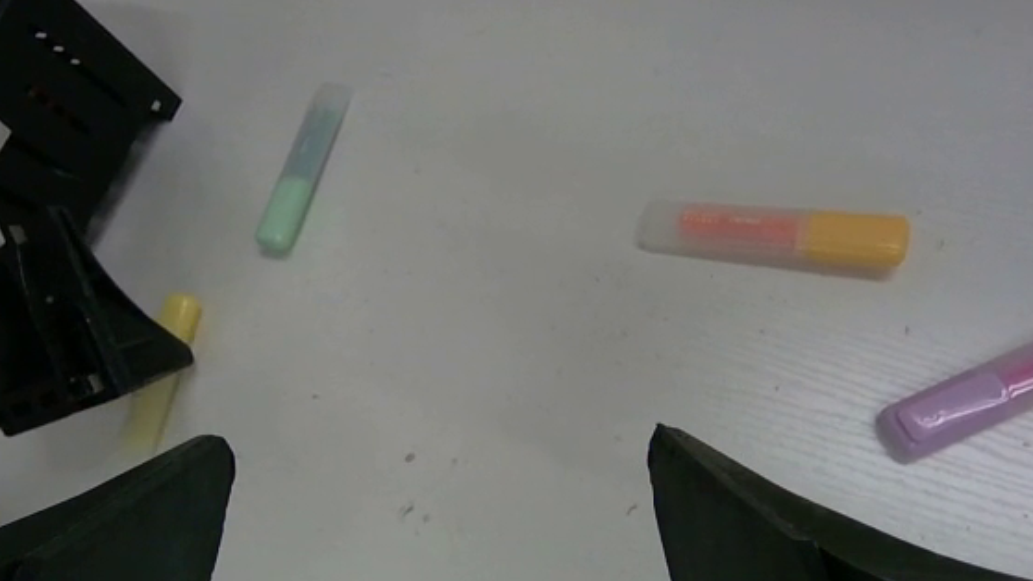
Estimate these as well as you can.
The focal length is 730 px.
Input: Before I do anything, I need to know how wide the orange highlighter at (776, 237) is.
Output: 2.7 centimetres
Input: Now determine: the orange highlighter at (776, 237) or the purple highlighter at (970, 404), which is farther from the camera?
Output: the orange highlighter
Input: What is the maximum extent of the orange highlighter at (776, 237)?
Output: 12.1 centimetres
